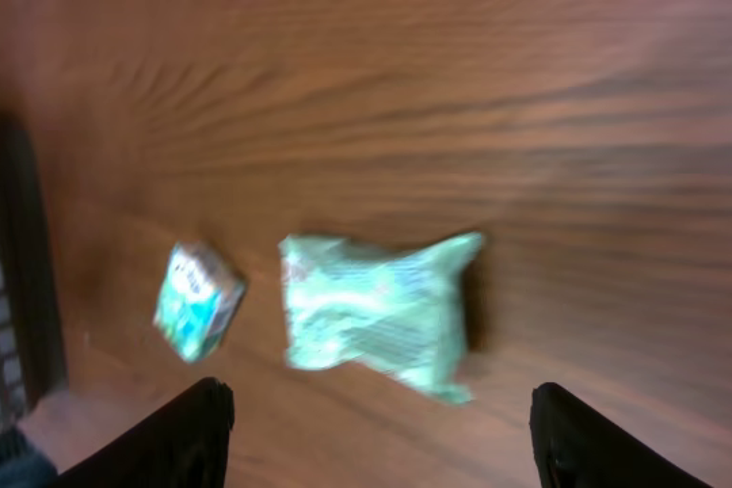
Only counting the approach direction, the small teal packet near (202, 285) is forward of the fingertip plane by 17.9 centimetres.
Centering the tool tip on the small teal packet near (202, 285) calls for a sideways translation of 12.5 centimetres to the left.
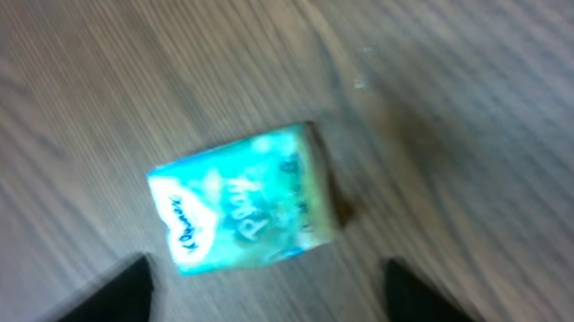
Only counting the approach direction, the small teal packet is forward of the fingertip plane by 4.6 centimetres.
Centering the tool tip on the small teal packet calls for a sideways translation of 1.4 centimetres to the left.
